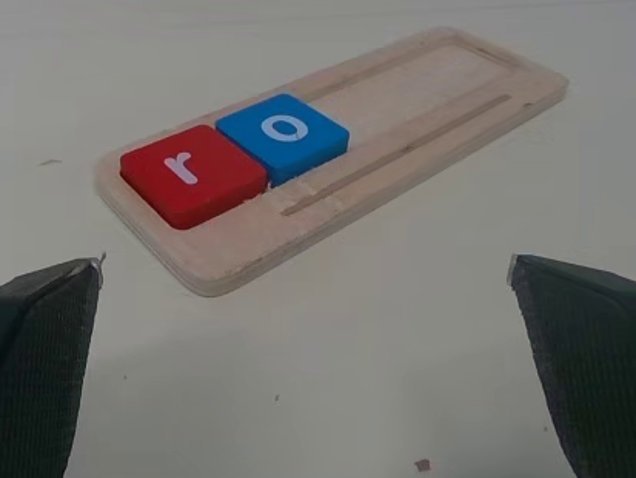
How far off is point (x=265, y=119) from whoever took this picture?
From the lens, point (x=265, y=119) is about 7.3 inches away.

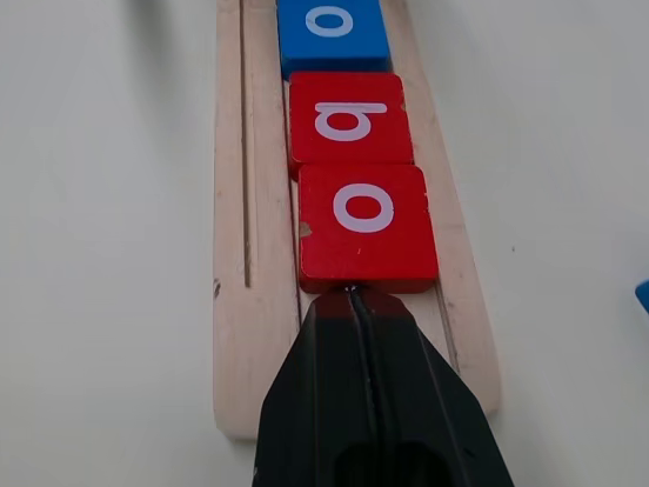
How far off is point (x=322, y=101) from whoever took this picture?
From the lens, point (x=322, y=101) is about 5.1 inches away.

